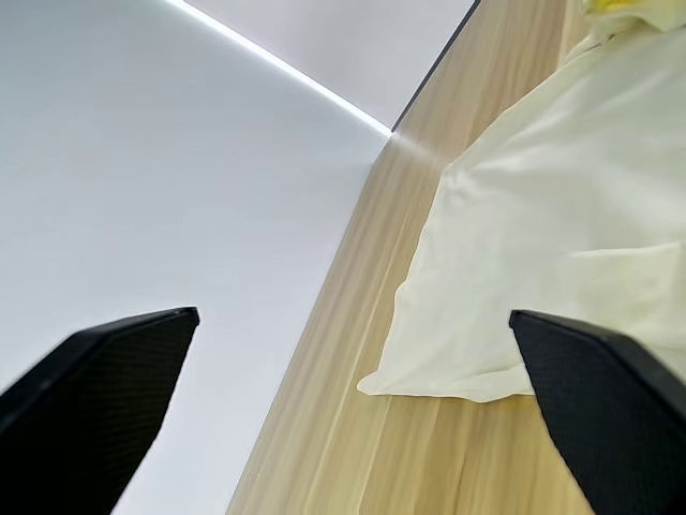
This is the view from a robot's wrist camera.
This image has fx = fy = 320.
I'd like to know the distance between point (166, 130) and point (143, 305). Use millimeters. 409
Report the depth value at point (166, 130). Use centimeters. 75.2
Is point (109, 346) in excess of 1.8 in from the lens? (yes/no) Yes.
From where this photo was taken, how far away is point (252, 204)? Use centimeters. 78.9
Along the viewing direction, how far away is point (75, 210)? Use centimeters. 64.9
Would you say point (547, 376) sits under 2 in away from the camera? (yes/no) No.
